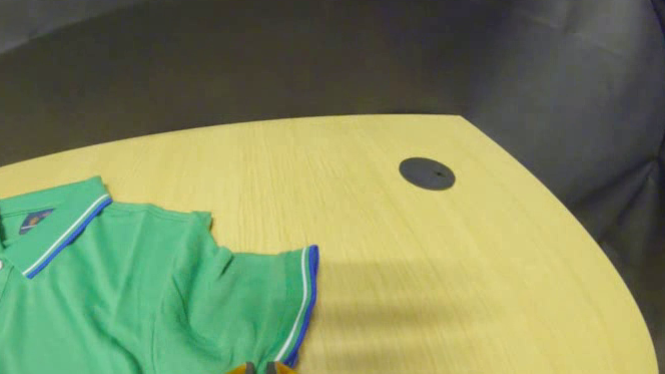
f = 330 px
Along the camera's viewing axis, the wooden tabletop at (472,278) is 197 millimeters out.
The vector from the sleeve at (261,298) to point (74,29) has a length of 330 millimeters.
As the crow flies, the wooden tabletop at (472,278) to point (297,280) is 119 millimeters.
In this photo, of point (315,62) and point (513,334), the more distant one is point (315,62).
Measured from the camera, point (387,234) is 225 millimeters away.
Of the two, the sleeve at (261,298) and point (417,137), the farther is point (417,137).
